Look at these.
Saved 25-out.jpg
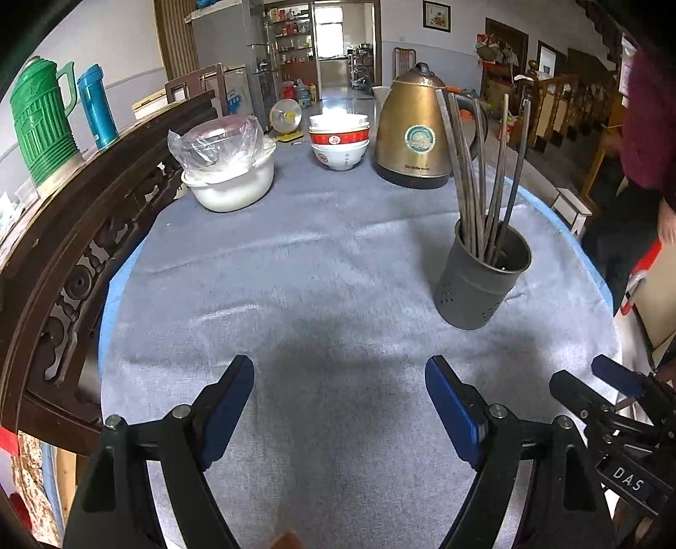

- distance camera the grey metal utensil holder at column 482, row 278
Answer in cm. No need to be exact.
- 20 cm.
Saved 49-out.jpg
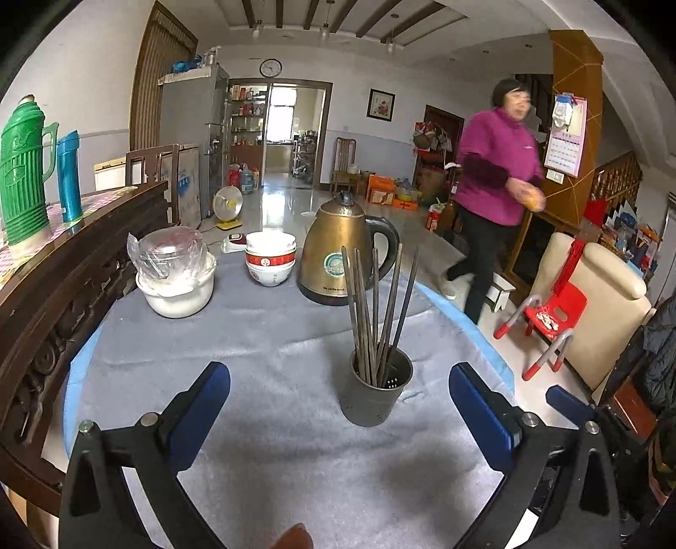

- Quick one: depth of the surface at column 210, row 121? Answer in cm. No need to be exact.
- 205 cm.
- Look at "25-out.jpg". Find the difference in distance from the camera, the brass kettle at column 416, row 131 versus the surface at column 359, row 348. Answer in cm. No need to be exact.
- 10 cm.
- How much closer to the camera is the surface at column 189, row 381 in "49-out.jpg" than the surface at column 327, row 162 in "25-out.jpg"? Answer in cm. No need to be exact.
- 12 cm.
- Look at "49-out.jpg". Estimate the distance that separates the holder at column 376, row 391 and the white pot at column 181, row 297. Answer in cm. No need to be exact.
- 38 cm.
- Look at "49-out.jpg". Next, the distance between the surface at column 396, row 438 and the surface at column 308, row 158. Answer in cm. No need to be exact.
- 487 cm.
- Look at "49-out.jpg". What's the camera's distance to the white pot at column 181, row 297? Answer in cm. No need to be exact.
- 42 cm.
